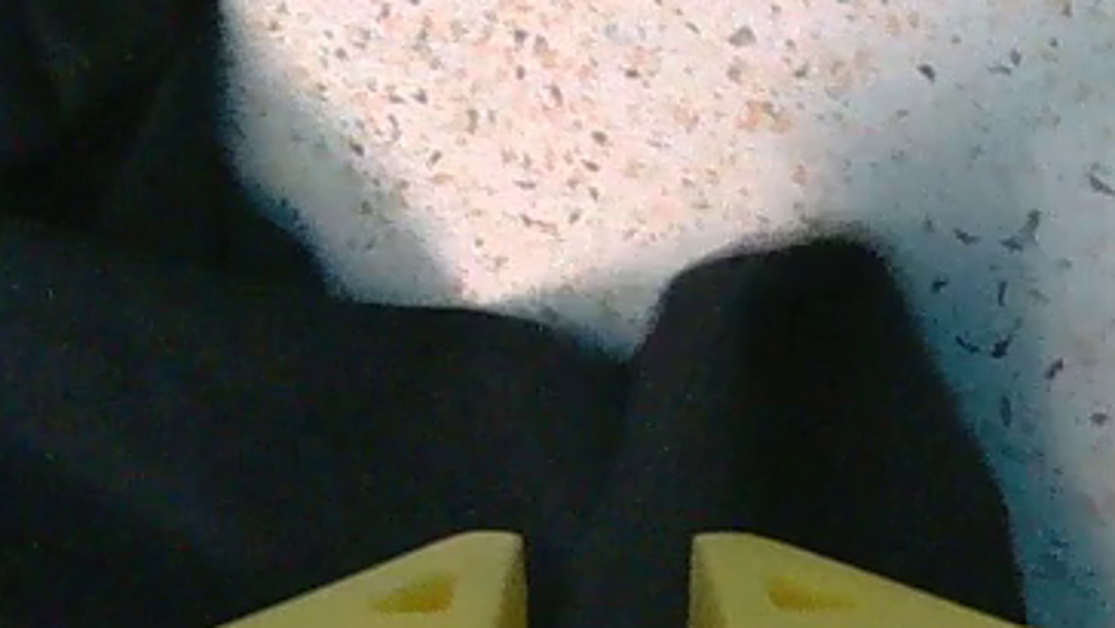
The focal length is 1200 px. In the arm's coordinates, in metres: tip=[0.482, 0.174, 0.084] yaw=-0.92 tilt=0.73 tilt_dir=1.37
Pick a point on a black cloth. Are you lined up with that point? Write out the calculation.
Black cloth: pixel (816, 384)
Spot straight below the gripper: (833, 475)
Gap right in the image ≈ -0.004 m
Gap up in the image ≈ 0.009 m
Image right, in the arm's axes = (cos(yaw), sin(yaw)) = (cos(-0.92), sin(-0.92)) = (0.606, -0.796)
Image up, in the arm's axes = (-sin(yaw), cos(yaw)) = (0.796, 0.606)
Move = gap right * image right + gap up * image up = -0.004 * (0.606, -0.796) + 0.009 * (0.796, 0.606) = (0.005, 0.009) m
New position = tip + move = (0.482, 0.174) + (0.005, 0.009) = (0.487, 0.183) m
Length of the move = sqrt(0.005^2 + 0.009^2) = 0.010 m
Lined up (within 0.02 m)? 0.010 < 0.02, so yes
